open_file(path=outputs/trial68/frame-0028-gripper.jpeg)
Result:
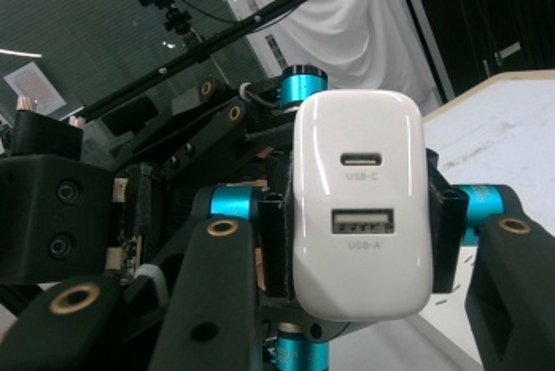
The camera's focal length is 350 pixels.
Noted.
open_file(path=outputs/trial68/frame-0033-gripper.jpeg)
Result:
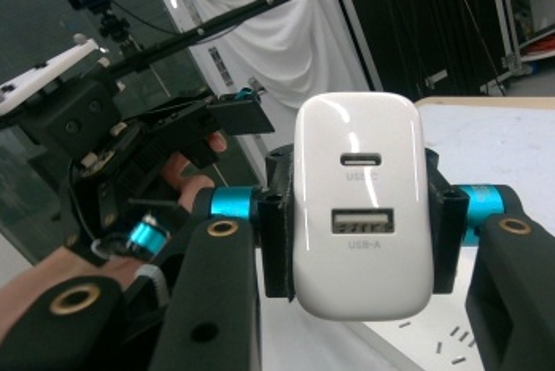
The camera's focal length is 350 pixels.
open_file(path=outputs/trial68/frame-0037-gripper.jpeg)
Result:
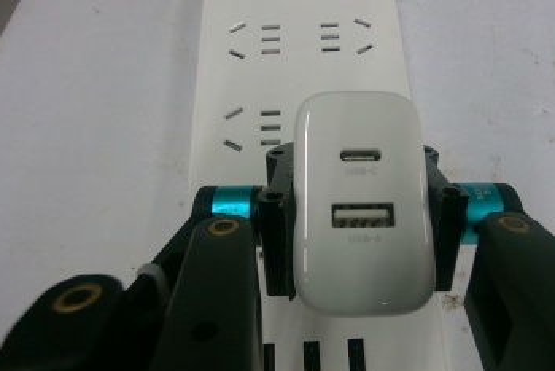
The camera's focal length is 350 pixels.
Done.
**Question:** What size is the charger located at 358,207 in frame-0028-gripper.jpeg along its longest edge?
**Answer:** Around 5.6 centimetres

